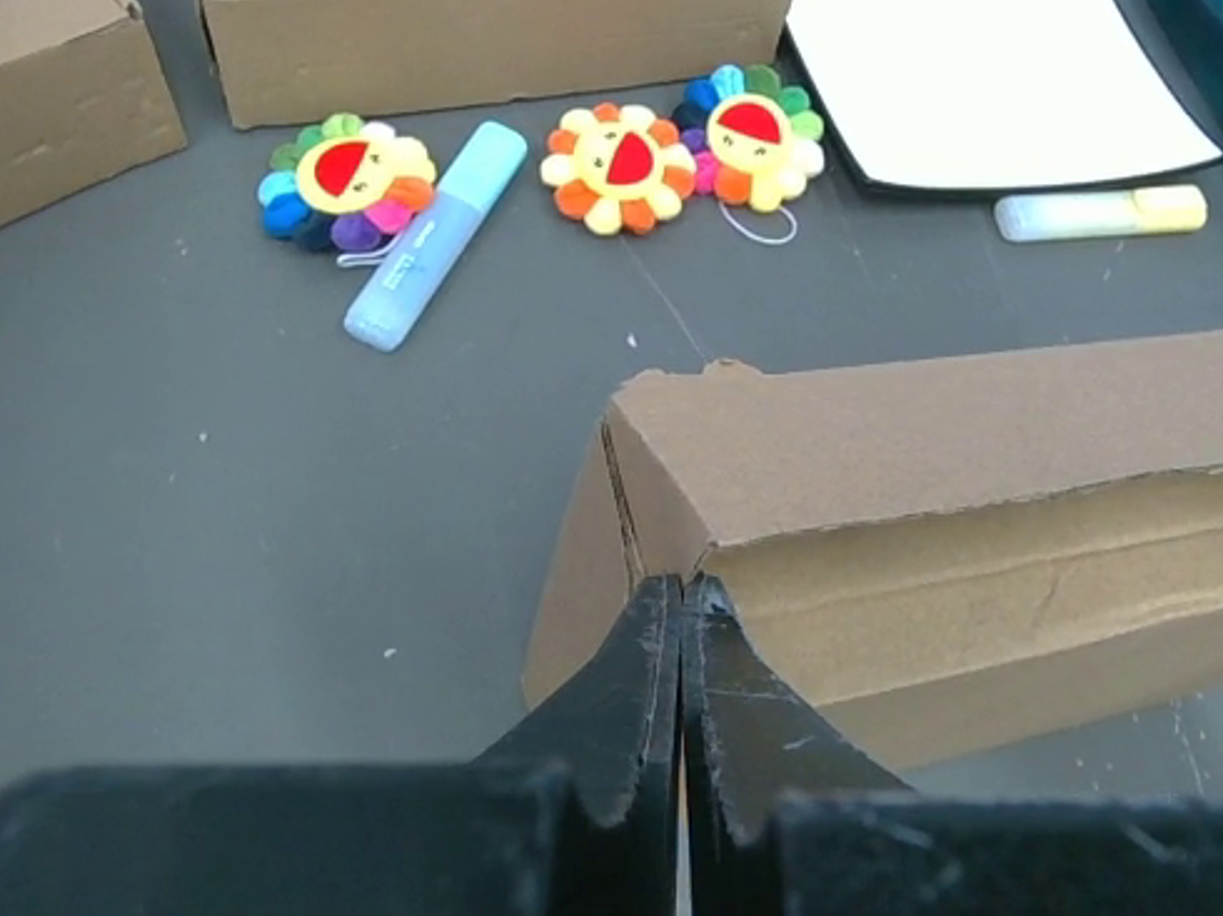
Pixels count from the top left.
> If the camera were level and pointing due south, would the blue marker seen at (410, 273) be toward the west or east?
east
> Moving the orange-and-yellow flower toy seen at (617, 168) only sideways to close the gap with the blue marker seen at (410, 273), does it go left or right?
left
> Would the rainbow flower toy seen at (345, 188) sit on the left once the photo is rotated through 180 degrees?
no
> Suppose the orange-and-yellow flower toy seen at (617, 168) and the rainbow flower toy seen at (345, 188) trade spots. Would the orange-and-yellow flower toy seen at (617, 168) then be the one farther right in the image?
no
